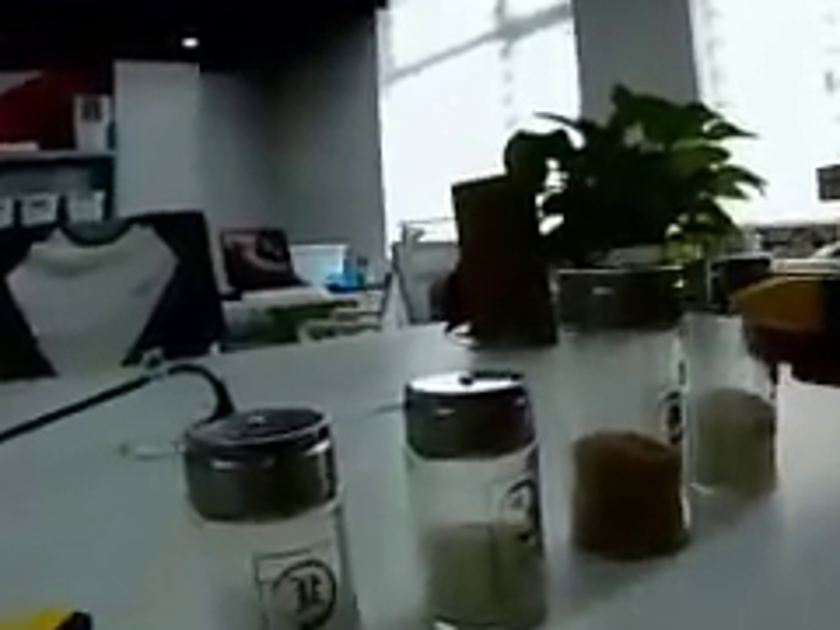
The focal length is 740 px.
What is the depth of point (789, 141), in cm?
249.9
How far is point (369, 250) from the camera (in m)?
4.598
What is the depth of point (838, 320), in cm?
33.7
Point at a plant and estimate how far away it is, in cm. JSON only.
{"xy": [645, 176], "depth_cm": 100.4}
